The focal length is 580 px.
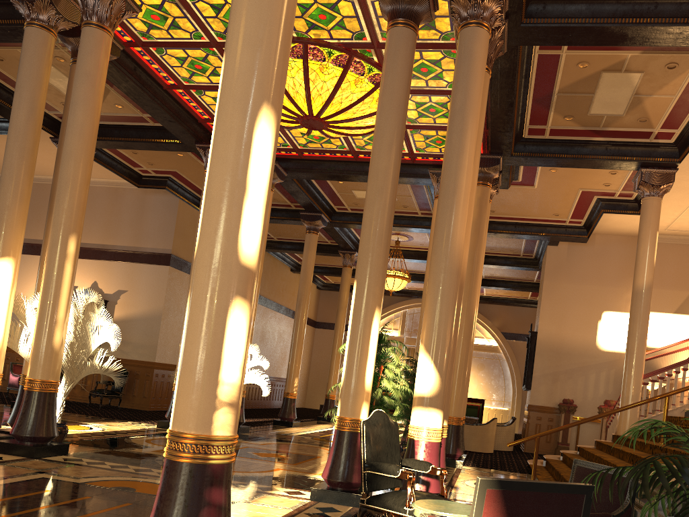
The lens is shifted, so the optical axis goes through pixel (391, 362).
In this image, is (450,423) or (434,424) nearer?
(434,424)

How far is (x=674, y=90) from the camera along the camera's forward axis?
345 inches

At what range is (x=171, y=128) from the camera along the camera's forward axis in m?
11.5

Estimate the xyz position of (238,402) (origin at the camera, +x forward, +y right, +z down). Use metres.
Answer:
(3.14, -0.81, 0.21)

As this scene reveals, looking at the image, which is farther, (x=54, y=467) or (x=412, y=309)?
(x=412, y=309)

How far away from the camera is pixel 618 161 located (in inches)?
421

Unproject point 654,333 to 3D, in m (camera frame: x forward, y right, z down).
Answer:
(15.84, 7.13, -0.79)

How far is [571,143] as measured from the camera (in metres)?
10.7

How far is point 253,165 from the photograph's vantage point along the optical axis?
10.1 ft

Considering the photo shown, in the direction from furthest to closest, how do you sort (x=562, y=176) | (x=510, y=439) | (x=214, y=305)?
1. (x=510, y=439)
2. (x=562, y=176)
3. (x=214, y=305)

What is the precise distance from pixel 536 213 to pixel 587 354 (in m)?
4.24

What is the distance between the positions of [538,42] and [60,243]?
6.46 metres

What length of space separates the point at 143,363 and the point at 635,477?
51.1ft

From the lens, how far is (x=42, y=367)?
7074 mm

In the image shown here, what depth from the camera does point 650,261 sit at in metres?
10.8

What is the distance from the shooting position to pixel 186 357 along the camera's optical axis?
3.04 metres

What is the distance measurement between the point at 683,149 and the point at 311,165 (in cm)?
747

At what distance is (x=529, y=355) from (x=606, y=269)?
3.17 metres

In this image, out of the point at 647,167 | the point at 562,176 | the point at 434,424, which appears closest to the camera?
the point at 434,424

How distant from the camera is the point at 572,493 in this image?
2797 mm

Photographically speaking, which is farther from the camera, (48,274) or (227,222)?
(48,274)

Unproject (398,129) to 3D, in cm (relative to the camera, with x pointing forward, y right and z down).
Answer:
(655, 5, -261)

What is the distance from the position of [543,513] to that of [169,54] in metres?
9.66
